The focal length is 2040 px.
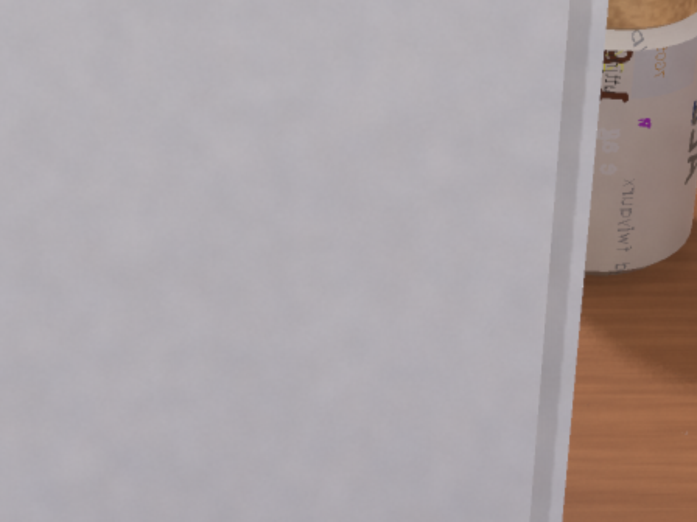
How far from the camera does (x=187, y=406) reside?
1.002 ft

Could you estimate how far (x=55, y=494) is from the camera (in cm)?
31.4

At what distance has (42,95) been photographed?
0.274 metres

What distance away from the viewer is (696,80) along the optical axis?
0.695m

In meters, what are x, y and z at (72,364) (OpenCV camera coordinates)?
(-0.040, 0.015, 0.300)

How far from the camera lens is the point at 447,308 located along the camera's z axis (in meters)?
0.298

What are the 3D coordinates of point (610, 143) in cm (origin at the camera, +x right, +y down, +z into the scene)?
(8.9, -4.0, 69.5)

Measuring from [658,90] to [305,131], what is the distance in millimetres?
422

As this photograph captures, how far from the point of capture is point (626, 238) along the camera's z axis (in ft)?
2.354

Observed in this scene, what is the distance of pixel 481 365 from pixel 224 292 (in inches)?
1.60

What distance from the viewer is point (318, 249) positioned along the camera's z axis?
291mm

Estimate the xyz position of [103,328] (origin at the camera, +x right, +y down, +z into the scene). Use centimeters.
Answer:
(-3.5, 1.0, 29.6)

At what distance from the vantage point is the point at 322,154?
0.282 m

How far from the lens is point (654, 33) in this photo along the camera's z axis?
67.6 cm
